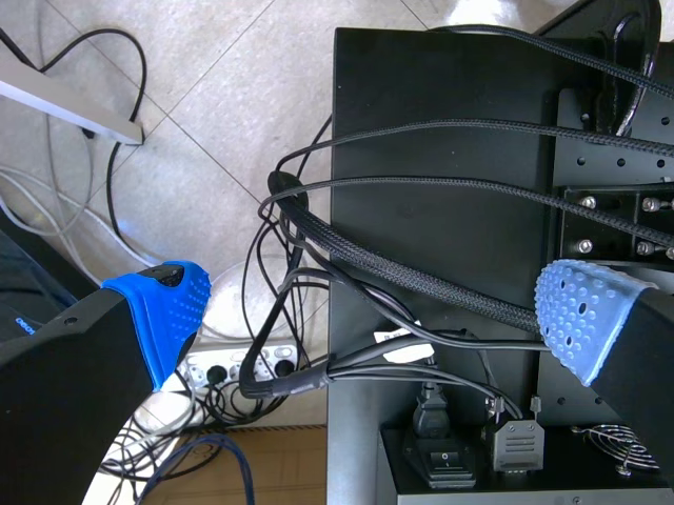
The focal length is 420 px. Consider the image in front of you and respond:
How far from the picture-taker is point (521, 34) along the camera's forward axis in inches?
9.68

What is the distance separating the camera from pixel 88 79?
743 millimetres

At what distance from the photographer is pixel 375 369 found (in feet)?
0.942

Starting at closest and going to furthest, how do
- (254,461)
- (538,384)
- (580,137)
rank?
(580,137), (538,384), (254,461)

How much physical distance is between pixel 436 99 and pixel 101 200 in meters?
0.699

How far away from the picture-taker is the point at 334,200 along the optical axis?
0.300 m

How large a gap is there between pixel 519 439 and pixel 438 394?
0.187 ft

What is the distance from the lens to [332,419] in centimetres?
32.4

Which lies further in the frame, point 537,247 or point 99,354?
point 537,247

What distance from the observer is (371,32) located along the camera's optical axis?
28.7cm

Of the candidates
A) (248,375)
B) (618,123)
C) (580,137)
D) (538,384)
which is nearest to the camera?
(580,137)

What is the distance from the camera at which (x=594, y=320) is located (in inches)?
3.37

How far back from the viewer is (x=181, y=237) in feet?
2.576

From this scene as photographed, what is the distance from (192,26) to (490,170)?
2.231ft

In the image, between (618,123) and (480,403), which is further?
(480,403)

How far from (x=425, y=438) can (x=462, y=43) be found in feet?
0.912

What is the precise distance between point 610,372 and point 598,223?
0.826 ft

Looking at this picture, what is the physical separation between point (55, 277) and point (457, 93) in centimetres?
70.1

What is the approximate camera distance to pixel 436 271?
1.018 feet

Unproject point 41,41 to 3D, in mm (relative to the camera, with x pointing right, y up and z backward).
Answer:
(-533, 394, -733)

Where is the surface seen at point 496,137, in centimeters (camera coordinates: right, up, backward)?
(11.4, 9.0, -30.0)

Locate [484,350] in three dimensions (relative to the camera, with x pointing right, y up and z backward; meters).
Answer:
(0.100, -0.062, -0.285)
